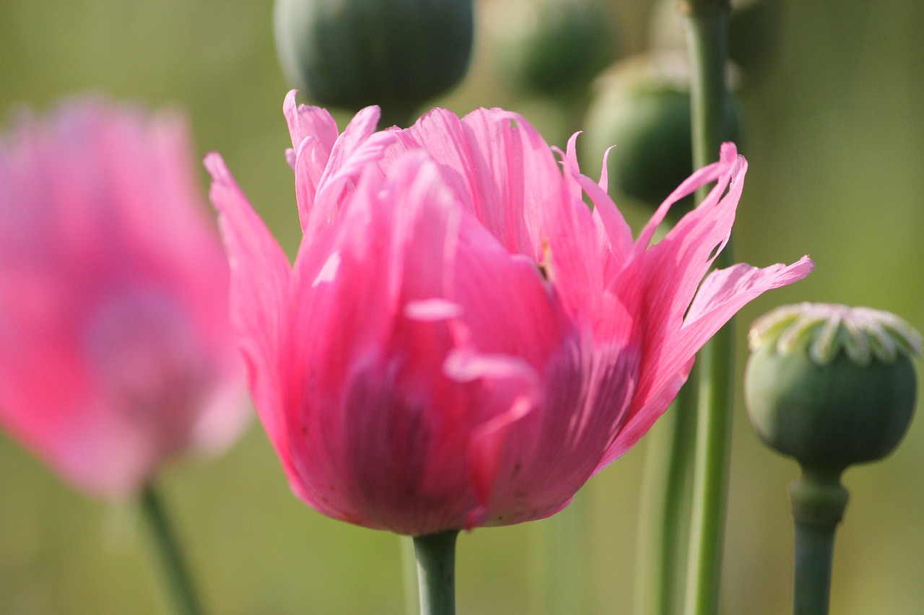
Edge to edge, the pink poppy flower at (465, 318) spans 88 millimetres.
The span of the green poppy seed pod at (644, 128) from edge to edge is 35 millimetres.
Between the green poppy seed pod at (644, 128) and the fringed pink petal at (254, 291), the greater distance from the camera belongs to the green poppy seed pod.
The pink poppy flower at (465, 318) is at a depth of 230 millimetres.
